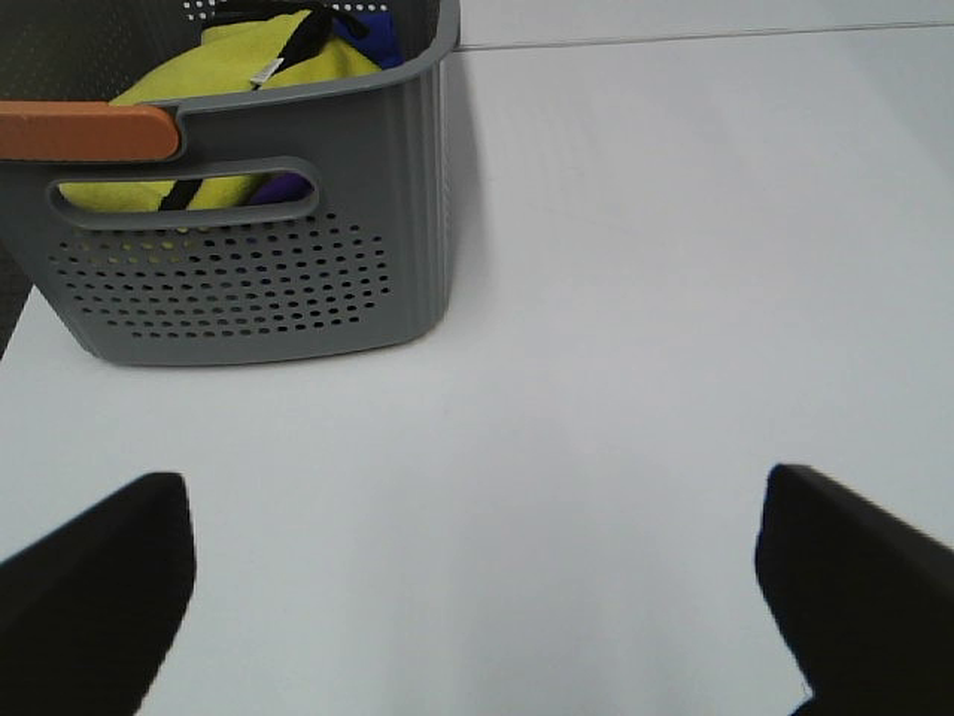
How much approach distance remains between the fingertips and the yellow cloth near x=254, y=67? About 382 millimeters, forward only.
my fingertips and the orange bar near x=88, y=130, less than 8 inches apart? No
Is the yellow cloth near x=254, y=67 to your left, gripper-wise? Yes
